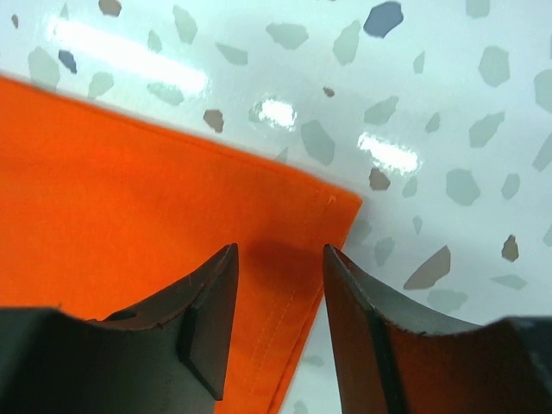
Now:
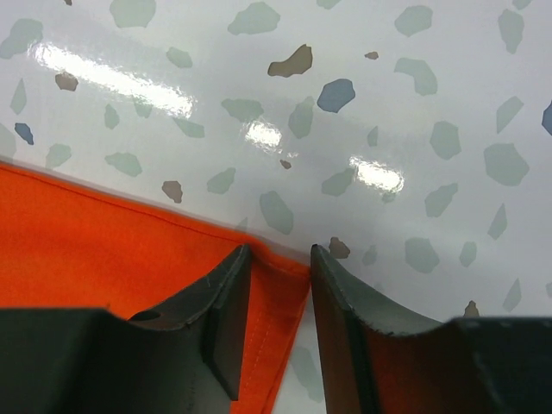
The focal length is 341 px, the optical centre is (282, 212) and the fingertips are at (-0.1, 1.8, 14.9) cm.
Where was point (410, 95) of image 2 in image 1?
[461, 18]
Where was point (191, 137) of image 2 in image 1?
[234, 64]
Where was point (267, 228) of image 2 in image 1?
[308, 159]
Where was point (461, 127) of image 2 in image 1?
[511, 51]
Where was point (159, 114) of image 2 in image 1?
[203, 40]
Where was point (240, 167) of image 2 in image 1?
[282, 95]
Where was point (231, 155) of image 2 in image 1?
[274, 83]
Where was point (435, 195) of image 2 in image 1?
[481, 124]
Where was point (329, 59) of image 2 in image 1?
out of view
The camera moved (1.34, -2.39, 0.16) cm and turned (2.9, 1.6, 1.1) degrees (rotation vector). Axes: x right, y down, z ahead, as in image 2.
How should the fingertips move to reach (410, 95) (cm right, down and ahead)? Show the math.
Match in image 1: (461, 18)
Lens distortion: small
Corrected for the turn = (461, 18) rotated by (-2.9, -1.6, -1.1) degrees = (441, 40)
Shift in y = 40 - 95 = -55 px
Pixels from centre = 40 - 212 = -172 px
Depth = (focal length * move down - pixels from centre * move ahead) / shift = (341 * (-2.39) - (-172) * 0.16) / (-55) = (-814.99 - (-27.52)) / (-55) = -787.47 / (-55) = 14.3 cm
Right of the camera = (x - centre x) * depth / focal length = (410 - 282) * 14.3 / 341 = 5.4 cm
Down from the camera = (y - centre y) * depth / focal length = (95 - 212) * 14.3 / 341 = -4.9 cm
Offset = (right, down, depth) - fingertips = (5.4, -4.9, 14.3) - (-0.1, 1.8, 14.9) = (5.5, -6.7, -0.6) cm
If I closed now, would that point be between the fingertips? no
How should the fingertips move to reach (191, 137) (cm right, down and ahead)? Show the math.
Match in image 1: (234, 64)
Lens distortion: small
Corrected for the turn = (234, 64) rotated by (-2.9, -1.6, -1.1) degrees = (223, 85)
Shift in y = 85 - 137 = -52 px
Pixels from centre = 85 - 212 = -127 px
Depth = (focal length * move down - pixels from centre * move ahead) / shift = (341 * (-2.39) - (-127) * 0.16) / (-52) = (-814.99 - (-20.32)) / (-52) = -794.67 / (-52) = 15.3 cm
Right of the camera = (x - centre x) * depth / focal length = (191 - 282) * 15.3 / 341 = -4.1 cm
Down from the camera = (y - centre y) * depth / focal length = (137 - 212) * 15.3 / 341 = -3.4 cm
Offset = (right, down, depth) - fingertips = (-4.1, -3.4, 15.3) - (-0.1, 1.8, 14.9) = (-4.0, -5.2, 0.4) cm
If I closed now, would that point be between the fingertips? no
